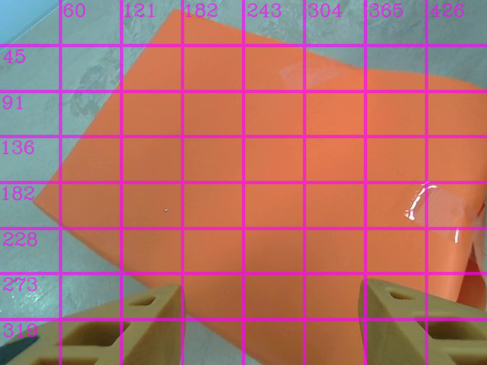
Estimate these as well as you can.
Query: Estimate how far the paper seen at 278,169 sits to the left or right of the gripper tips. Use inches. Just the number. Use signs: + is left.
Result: -0.2
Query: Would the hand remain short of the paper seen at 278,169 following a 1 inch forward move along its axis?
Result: yes
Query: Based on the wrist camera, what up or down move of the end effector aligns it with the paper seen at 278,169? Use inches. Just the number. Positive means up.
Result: +0.1
